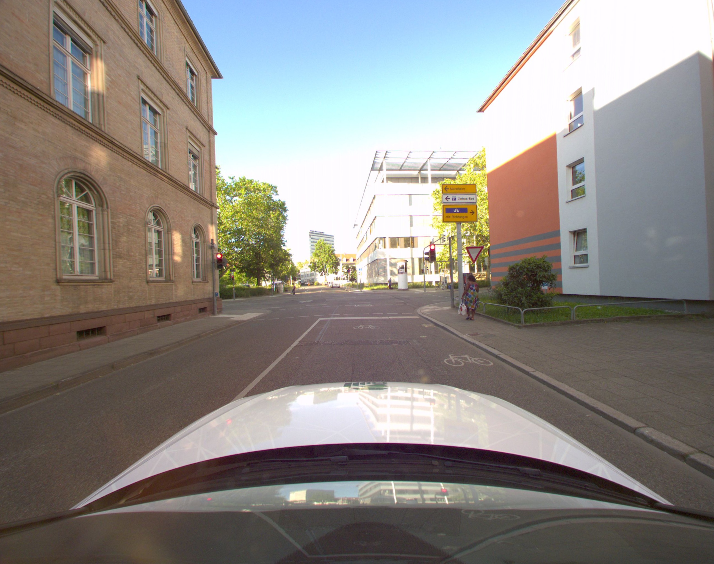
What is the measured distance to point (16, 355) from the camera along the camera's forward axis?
5.40m

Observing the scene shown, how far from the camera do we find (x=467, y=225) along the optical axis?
108 ft

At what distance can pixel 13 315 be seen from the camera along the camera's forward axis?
5458mm

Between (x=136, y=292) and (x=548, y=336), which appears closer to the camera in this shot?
(x=548, y=336)

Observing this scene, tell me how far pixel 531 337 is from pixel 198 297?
13.7m

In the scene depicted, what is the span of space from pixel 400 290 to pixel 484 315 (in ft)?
87.3

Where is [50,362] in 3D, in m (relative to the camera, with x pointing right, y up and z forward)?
(-6.71, -1.74, 5.75)

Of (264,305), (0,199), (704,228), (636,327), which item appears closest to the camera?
(0,199)

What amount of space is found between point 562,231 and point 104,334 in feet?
55.8

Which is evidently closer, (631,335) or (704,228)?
(631,335)

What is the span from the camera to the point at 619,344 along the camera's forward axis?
532 cm

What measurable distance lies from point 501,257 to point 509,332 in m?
10.4

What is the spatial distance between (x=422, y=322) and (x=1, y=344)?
10.4 metres

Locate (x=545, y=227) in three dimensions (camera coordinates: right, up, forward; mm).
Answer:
(8687, 2489, 12636)

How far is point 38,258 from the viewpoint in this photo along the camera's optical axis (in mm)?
5963

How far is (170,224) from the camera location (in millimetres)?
10876

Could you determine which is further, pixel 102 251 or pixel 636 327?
pixel 102 251

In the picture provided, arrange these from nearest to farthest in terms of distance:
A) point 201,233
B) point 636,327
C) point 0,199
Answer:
point 0,199 < point 636,327 < point 201,233

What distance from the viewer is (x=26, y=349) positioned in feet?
18.3

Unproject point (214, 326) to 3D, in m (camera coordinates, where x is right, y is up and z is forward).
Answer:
(-5.72, -1.75, 10.32)

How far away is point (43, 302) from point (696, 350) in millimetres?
13070

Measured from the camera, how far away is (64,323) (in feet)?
20.9

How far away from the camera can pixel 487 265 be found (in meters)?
18.6
